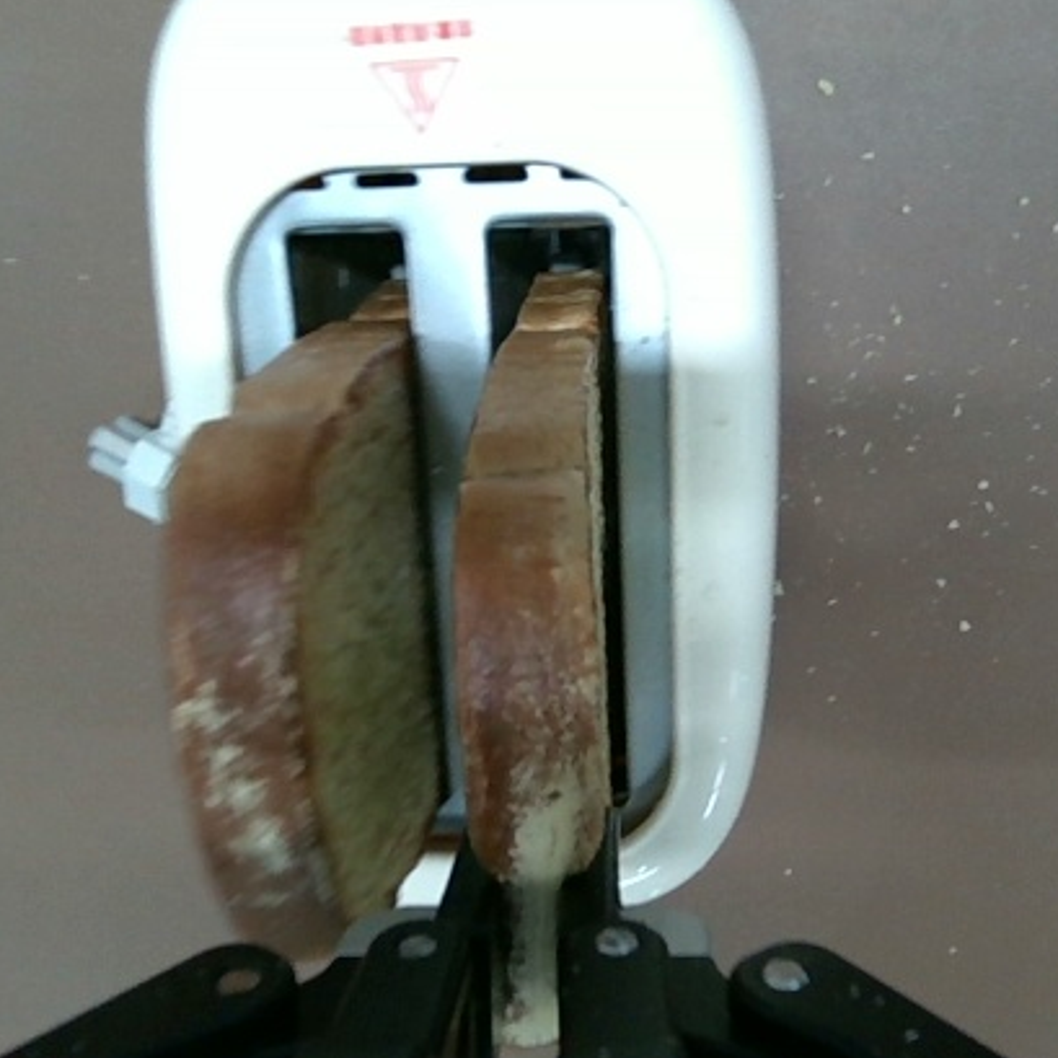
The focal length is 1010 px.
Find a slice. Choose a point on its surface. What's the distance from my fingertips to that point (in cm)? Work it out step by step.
Where the fingertips would meet: pixel (540, 865), depth: about 16.4 cm
Slice: pixel (303, 710), depth: about 14.6 cm
Forward = object depth - fingertip depth = 14.6 - 16.4 = -1.8 cm
Right of the fingertips: about -3.3 cm
Down from the fingertips: about -3.0 cm
Distance = sqrt(forward^2 + right^2 + down^2) = sqrt((-1.8)^2 + (-3.3)^2 + (-3.0)^2) = 4.8 cm
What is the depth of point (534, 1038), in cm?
13.9
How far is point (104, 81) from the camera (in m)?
0.350
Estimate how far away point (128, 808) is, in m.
0.427
